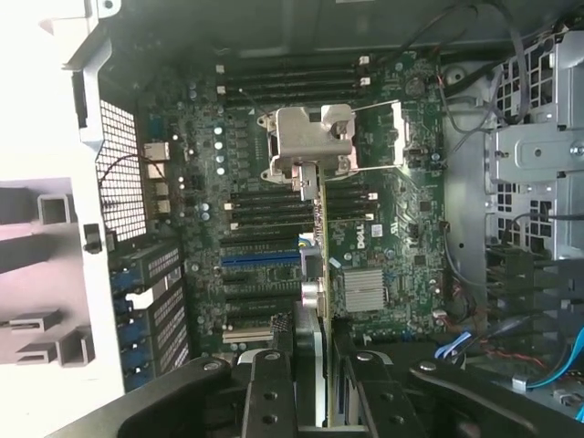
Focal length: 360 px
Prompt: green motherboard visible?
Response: Yep

